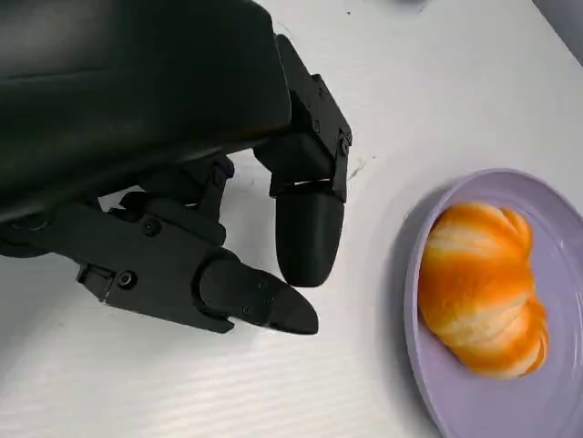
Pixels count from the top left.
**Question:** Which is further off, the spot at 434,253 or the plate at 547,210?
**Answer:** the plate at 547,210

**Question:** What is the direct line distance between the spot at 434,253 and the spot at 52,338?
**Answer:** about 19.4 centimeters

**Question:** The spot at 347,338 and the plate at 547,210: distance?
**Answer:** about 19.3 centimeters

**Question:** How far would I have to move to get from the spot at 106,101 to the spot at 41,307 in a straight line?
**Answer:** about 13.3 centimeters

